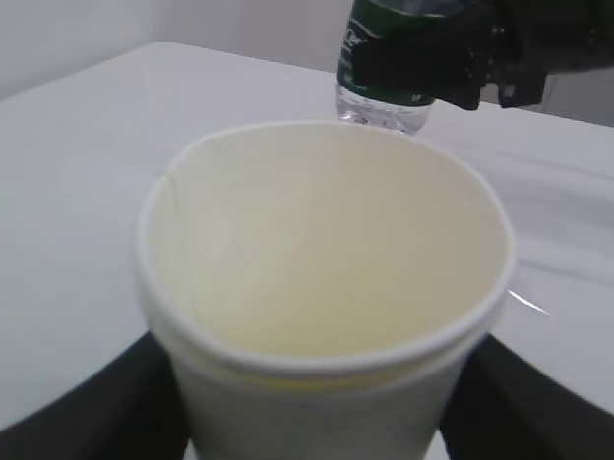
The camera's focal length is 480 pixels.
Operator: is there a paper cup here
(yes/no)
Robot: yes
Operator: please estimate depth for the point at (568, 256)
Robot: roughly 0.323 meters
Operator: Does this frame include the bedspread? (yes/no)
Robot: no
